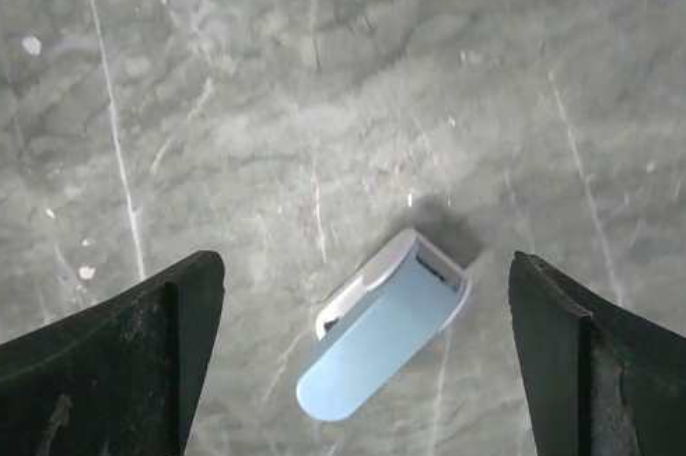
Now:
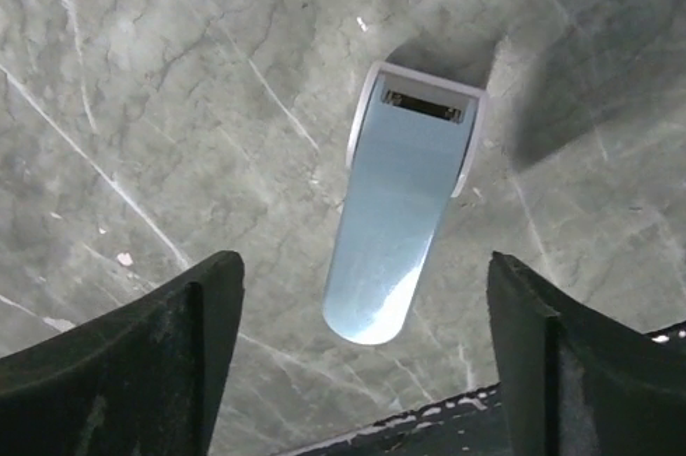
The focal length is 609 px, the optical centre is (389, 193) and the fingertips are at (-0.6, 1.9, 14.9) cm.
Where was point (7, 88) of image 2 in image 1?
[101, 110]
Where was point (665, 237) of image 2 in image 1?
[524, 410]
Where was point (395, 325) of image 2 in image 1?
[345, 410]
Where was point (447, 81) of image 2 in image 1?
[448, 259]
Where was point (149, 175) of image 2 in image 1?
[170, 221]
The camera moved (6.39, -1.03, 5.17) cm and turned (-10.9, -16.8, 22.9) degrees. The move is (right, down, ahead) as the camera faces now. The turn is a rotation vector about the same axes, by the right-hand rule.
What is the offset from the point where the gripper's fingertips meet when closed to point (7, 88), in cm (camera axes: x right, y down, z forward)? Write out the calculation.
Same point in image 1: (101, 110)
Lens distortion: small
Corrected for the turn = (101, 110) rotated by (10.9, 16.8, -22.9) degrees = (259, 83)
Parallax in x = 259 - 7 = 252 px
Pixels from centre = 259 - 389 = -130 px
Depth = (focal length × move right - pixels from centre × move ahead) / parallax = (609 × 6.39 - (-130) × 5.17) / 252 = (3891.51 - (-672.1)) / 252 = 4563.61 / 252 = 18.1 cm
Right of the camera = (x - centre x) × depth / focal length = (7 - 389) × 18.1 / 609 = -11.4 cm
Down from the camera = (y - centre y) × depth / focal length = (88 - 193) × 18.1 / 609 = -3.1 cm
Offset = (right, down, depth) - fingertips = (-11.4, -3.1, 18.1) - (-0.6, 1.9, 14.9) = (-10.8, -5.0, 3.2) cm
Between the fingers? no
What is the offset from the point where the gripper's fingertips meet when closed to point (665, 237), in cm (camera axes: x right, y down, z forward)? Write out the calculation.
Same point in image 1: (524, 410)
Lens distortion: small
Corrected for the turn = (524, 410) rotated by (10.9, 16.8, -22.9) degrees = (777, 196)
Parallax in x = 777 - 665 = 112 px
Pixels from centre = 777 - 389 = 388 px
Depth = (focal length × move right - pixels from centre × move ahead) / parallax = (609 × 6.39 - 388 × 5.17) / 112 = (3891.51 - 2005.96) / 112 = 1885.55 / 112 = 16.8 cm
Right of the camera = (x - centre x) × depth / focal length = (665 - 389) × 16.8 / 609 = 7.6 cm
Down from the camera = (y - centre y) × depth / focal length = (237 - 193) × 16.8 / 609 = 1.2 cm
Offset = (right, down, depth) - fingertips = (7.6, 1.2, 16.8) - (-0.6, 1.9, 14.9) = (8.2, -0.7, 1.9) cm
Between the fingers? no
